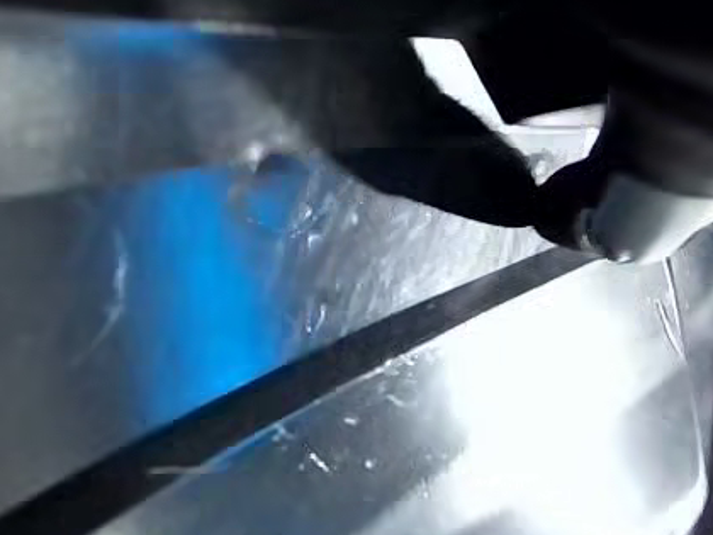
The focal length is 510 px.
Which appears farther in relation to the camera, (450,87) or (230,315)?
(450,87)

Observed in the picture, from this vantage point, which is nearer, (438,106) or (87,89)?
(87,89)

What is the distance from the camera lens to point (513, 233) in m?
0.11

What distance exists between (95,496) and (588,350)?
0.354 feet

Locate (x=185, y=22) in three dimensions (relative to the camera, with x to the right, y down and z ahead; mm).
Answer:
(-24, -35, 75)

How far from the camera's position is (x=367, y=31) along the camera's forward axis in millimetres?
87

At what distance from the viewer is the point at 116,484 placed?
7.2 cm

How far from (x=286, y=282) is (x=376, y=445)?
3.6 centimetres

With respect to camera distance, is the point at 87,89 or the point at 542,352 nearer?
the point at 87,89

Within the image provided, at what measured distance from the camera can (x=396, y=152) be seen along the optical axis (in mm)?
95

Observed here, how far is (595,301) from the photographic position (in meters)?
0.13

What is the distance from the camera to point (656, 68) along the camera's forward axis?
0.205 feet

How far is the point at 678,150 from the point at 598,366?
2.96 inches

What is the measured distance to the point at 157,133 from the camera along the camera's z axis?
7.5 centimetres

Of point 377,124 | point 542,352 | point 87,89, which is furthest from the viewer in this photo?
point 542,352

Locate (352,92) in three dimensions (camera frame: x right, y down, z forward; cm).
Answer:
(0.0, -3.1, 8.9)

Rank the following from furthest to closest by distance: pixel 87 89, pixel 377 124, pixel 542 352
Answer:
pixel 542 352, pixel 377 124, pixel 87 89

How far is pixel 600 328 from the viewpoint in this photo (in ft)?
0.42

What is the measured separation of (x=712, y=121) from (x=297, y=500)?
0.274ft

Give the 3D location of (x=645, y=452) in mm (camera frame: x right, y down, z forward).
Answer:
(81, 52, 138)

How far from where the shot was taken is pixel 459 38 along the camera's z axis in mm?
95

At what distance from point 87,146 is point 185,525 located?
2.14 inches
